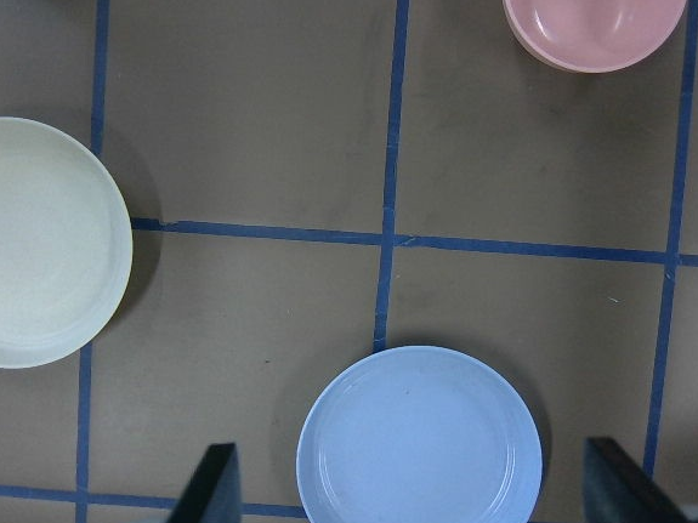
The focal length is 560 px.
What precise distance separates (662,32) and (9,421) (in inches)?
24.59

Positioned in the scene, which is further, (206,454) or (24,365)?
(24,365)

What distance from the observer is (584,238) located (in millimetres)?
473

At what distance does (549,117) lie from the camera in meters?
0.47

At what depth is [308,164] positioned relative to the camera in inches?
18.63

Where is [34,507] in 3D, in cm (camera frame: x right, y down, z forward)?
(-27.3, 21.4, 49.9)

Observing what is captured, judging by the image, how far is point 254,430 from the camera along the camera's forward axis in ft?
1.61

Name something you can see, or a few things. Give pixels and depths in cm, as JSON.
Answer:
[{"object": "blue plate", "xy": [418, 449], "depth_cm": 48.7}]

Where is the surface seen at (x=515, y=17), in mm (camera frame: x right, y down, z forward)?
(129, -190, 431)

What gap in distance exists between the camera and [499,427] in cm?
48.2

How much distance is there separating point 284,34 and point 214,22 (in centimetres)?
5.9

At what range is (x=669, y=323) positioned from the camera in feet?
1.56

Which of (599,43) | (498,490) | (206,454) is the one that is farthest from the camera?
(498,490)

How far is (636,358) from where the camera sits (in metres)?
0.48

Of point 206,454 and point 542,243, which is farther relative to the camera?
point 542,243

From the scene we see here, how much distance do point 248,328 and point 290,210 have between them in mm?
107

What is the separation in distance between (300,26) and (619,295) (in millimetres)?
352

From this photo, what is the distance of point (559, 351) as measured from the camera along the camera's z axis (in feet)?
1.58
